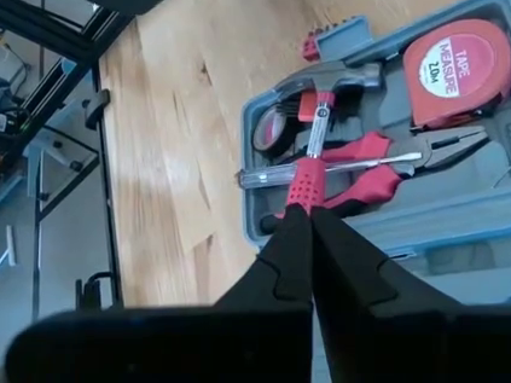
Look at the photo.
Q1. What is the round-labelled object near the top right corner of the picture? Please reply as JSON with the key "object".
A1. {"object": "tape measure"}

Q2. Please tell me if, in the camera image, the end effector must shift up or down to be aimed at the tape measure located at (x=457, y=62).
A2. up

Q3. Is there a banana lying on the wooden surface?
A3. No, there is no banana on the wooden surface.

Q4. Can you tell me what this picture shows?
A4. A black gripper reaches over an open blue-grey tool case on a wooden tabletop, with a hammer, pliers, a screwdriver and a tape measure, many of them in pinkish red.

